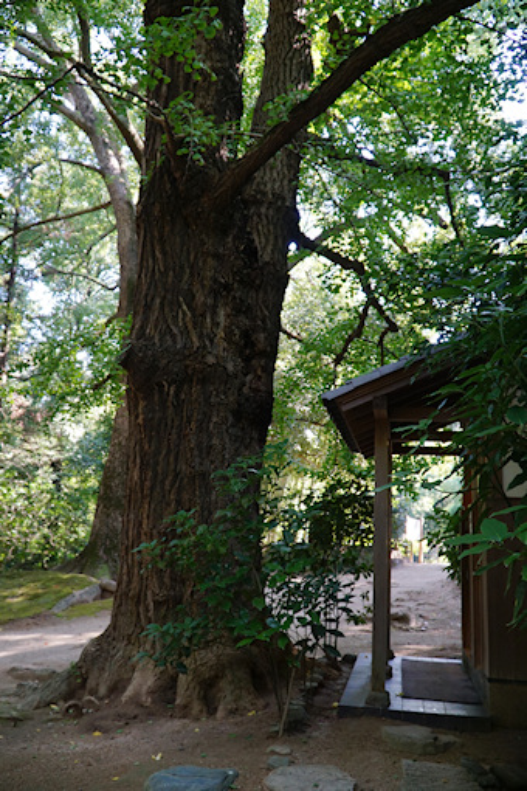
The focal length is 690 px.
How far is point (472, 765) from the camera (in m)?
4.69
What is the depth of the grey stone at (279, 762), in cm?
474.6
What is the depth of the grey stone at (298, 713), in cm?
546.9
